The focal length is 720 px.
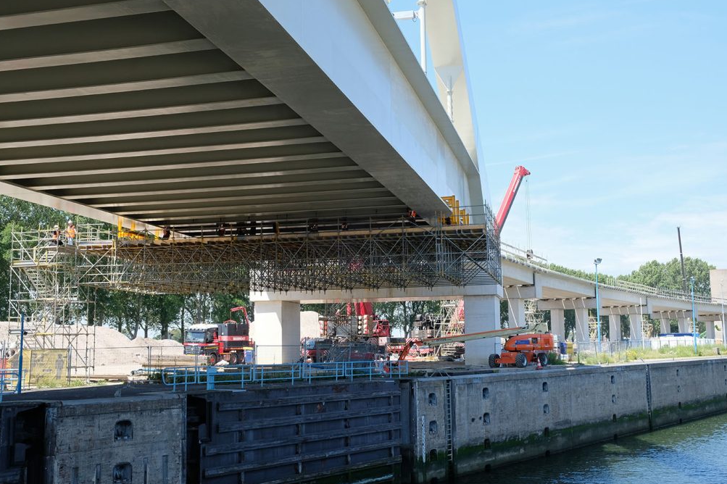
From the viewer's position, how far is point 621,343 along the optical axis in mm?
65071

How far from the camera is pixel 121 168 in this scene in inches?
1171

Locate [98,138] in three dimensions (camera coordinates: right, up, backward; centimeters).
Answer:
(-936, 367, -2549)

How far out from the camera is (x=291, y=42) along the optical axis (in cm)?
1681

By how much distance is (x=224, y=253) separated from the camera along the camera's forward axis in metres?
43.9

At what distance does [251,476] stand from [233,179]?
48.1ft

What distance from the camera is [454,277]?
45.0 metres

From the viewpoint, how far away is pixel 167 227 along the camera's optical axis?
144 feet

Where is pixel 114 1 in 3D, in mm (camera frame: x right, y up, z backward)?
(-5535, 5350, -16051)

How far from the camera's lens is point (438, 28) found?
38.3 meters

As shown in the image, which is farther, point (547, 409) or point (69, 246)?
point (69, 246)

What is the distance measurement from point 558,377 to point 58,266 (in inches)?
1249

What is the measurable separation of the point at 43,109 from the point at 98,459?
1193 centimetres

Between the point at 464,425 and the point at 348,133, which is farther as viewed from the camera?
the point at 464,425

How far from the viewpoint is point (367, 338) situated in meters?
57.0

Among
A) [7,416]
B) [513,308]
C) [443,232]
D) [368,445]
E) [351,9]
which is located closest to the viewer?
[7,416]

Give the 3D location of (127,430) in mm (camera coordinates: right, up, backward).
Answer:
(-5920, -4713, -18093)

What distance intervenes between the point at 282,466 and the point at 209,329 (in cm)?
3211

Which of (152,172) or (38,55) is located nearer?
(38,55)

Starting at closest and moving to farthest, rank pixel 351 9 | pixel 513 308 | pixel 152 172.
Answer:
pixel 351 9 < pixel 152 172 < pixel 513 308

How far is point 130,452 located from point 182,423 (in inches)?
69.1

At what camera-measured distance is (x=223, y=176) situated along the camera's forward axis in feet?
101

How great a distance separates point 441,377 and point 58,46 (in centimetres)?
1982
